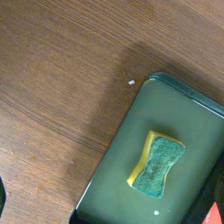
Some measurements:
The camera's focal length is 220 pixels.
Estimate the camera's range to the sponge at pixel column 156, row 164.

32.6 cm

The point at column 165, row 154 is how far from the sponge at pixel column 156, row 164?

2.0 cm

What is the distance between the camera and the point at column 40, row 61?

32.4 cm

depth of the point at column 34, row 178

34.4 cm

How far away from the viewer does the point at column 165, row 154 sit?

32.5 cm

